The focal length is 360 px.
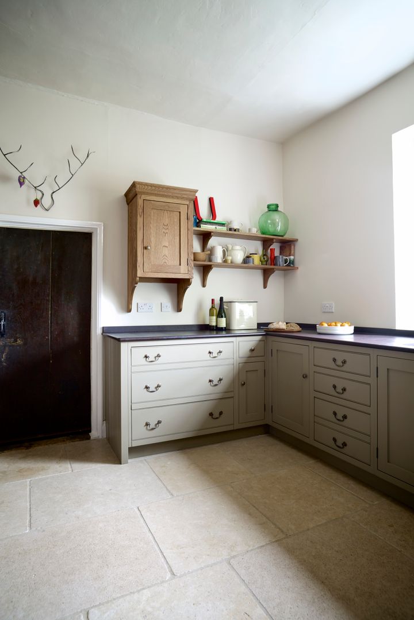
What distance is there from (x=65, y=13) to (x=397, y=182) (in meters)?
2.48

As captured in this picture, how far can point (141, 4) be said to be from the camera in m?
2.07

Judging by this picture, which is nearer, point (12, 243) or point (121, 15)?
point (121, 15)

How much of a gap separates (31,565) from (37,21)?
2904mm

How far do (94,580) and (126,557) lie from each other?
164mm

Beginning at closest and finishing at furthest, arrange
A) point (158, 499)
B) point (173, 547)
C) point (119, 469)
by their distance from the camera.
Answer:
point (173, 547) → point (158, 499) → point (119, 469)

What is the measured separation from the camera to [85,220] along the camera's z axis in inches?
118

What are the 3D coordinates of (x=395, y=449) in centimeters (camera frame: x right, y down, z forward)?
(103, 77, 198)

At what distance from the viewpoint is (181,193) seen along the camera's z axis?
2.93 meters

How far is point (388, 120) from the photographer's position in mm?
2760

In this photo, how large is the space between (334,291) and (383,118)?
1.41 m

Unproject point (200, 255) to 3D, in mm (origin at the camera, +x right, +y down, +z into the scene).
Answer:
(-55, -491, 3264)

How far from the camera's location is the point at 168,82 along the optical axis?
2797 mm

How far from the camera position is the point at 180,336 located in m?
2.69

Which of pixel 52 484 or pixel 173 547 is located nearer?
pixel 173 547

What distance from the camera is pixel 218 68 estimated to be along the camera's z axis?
2629 millimetres

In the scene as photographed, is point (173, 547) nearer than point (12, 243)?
Yes

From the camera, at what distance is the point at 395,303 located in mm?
2703

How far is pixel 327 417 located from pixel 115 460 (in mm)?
1512

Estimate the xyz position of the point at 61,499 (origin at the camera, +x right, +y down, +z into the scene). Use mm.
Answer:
(-819, 1068, 2029)

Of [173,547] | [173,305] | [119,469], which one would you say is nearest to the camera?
[173,547]

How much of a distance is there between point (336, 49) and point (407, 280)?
5.52 ft

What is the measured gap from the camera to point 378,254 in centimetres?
284
